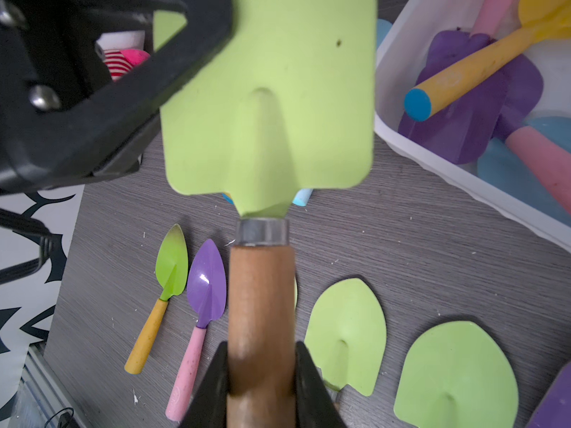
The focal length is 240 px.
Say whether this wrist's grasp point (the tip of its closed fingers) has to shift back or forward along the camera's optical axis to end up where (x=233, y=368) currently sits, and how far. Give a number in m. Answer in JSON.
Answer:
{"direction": "back", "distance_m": 0.027}

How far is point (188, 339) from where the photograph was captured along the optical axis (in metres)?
0.336

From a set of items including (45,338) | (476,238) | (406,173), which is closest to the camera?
(476,238)

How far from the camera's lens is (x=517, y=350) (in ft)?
0.656

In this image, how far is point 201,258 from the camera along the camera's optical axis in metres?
0.324

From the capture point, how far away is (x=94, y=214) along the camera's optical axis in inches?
18.97

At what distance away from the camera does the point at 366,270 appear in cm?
25.1

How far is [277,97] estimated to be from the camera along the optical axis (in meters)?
0.077

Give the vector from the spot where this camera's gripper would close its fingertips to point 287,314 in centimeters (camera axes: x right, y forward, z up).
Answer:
(0.8, -2.4, 2.4)

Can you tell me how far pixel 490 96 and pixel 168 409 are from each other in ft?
1.479

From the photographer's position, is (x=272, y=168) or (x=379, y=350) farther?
(x=379, y=350)

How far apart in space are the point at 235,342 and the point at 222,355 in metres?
0.018

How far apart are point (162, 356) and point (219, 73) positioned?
0.407m

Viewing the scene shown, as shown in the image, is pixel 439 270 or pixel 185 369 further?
pixel 185 369

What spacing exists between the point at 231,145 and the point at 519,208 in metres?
0.173

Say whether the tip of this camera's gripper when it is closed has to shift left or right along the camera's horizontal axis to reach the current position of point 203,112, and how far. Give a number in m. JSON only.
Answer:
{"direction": "left", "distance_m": 0.019}

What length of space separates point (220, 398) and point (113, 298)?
0.474m

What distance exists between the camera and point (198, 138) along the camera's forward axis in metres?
0.079

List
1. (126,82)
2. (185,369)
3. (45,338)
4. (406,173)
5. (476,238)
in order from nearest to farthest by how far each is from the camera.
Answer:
(126,82) → (476,238) → (406,173) → (185,369) → (45,338)

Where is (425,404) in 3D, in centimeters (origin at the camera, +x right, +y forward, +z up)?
(11.8, 21.5, -15.2)

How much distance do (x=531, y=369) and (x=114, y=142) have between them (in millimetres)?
297

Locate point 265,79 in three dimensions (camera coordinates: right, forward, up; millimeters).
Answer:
(-7, 77, 40)

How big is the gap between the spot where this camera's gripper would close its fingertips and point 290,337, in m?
0.030

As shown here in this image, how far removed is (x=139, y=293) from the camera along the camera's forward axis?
39.3cm

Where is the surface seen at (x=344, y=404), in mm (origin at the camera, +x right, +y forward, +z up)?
(58, 242, -176)

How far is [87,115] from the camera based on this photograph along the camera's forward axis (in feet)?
0.220
